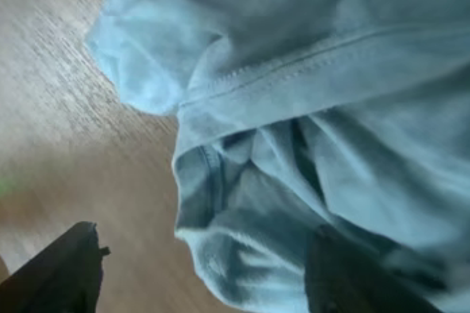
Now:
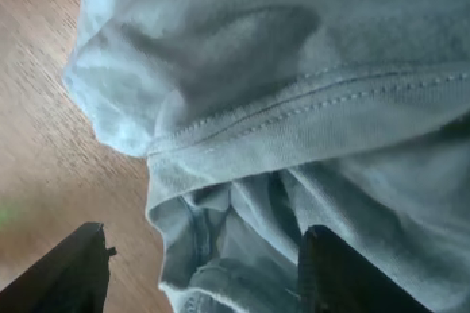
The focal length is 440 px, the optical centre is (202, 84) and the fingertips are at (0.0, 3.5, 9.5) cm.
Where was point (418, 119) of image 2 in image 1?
[435, 67]
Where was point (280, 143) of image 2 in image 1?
[310, 90]
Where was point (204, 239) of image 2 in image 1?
[217, 194]
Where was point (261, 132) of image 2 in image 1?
[293, 81]
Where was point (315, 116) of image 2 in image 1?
[345, 66]
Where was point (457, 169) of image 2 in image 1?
[463, 114]
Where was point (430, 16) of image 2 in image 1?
out of view
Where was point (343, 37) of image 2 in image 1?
out of view
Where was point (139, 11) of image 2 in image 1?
out of view
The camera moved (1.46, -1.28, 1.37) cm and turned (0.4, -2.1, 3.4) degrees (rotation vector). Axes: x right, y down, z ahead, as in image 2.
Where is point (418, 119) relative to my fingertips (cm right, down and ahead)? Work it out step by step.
In image 1: (435, 67)
Lens distortion: small
Corrected for the turn = (435, 67) rotated by (-0.4, 2.1, -3.4) degrees = (455, 55)
Disparity in y = 55 - 119 = -64 px
Pixels from centre = 55 - 84 = -29 px
Depth = (focal length × move down - pixels from centre × move ahead) / disparity = (440 × (-1.28) - (-29) × 1.37) / (-64) = (-563.2 - (-39.73)) / (-64) = -523.47 / (-64) = 8.2 cm
Right of the camera = (x - centre x) × depth / focal length = (418 - 202) × 8.2 / 440 = 4.0 cm
Down from the camera = (y - centre y) × depth / focal length = (119 - 84) × 8.2 / 440 = 0.7 cm
Offset = (right, down, depth) - fingertips = (4.0, 0.7, 8.2) - (0.0, 3.5, 9.5) = (4.0, -2.8, -1.3) cm
Is that point where the fingertips would close? no
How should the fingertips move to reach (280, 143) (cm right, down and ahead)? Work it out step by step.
In image 1: (310, 90)
Lens distortion: small
Corrected for the turn = (310, 90) rotated by (-0.4, 2.1, -3.4) degrees = (328, 86)
Disparity in y = 86 - 143 = -57 px
Pixels from centre = 86 - 84 = 2 px
Depth = (focal length × move down - pixels from centre × move ahead) / disparity = (440 × (-1.28) - 2 × 1.37) / (-57) = (-563.2 - 2.74) / (-57) = -565.94 / (-57) = 9.9 cm
Right of the camera = (x - centre x) × depth / focal length = (280 - 202) × 9.9 / 440 = 1.8 cm
Down from the camera = (y - centre y) × depth / focal length = (143 - 84) × 9.9 / 440 = 1.3 cm
Offset = (right, down, depth) - fingertips = (1.8, 1.3, 9.9) - (0.0, 3.5, 9.5) = (1.8, -2.2, 0.4) cm
Is that point where the fingertips would close? maybe
